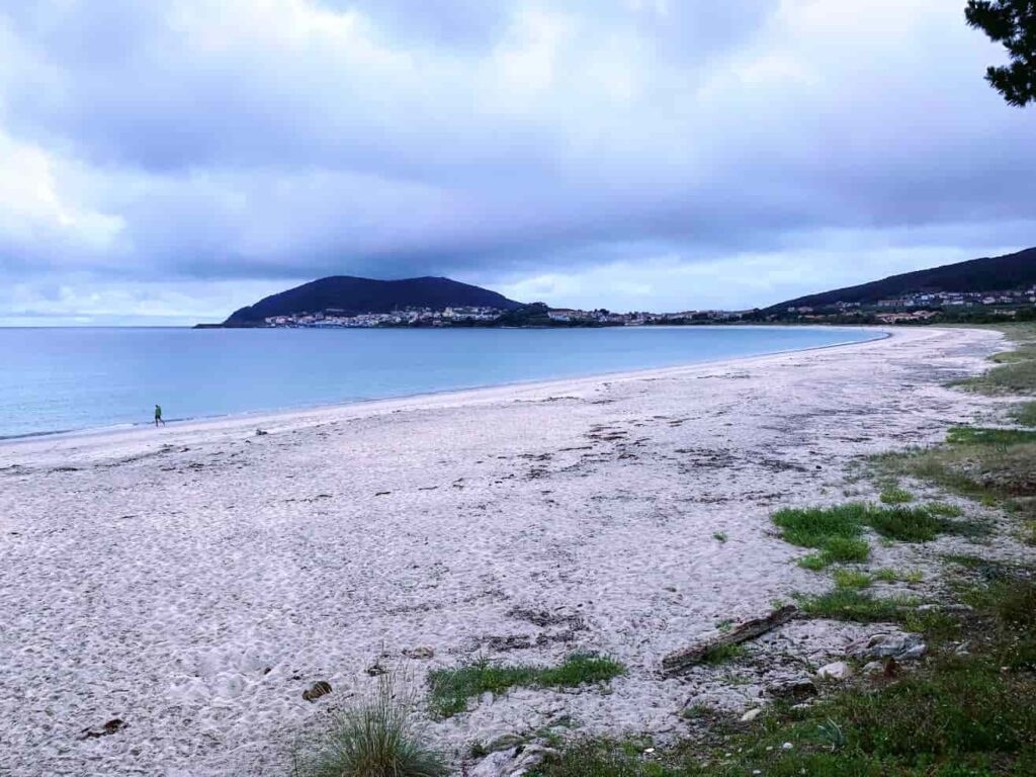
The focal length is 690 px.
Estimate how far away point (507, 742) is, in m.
5.891
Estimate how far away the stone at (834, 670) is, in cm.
649.6
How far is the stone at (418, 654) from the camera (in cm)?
793.4
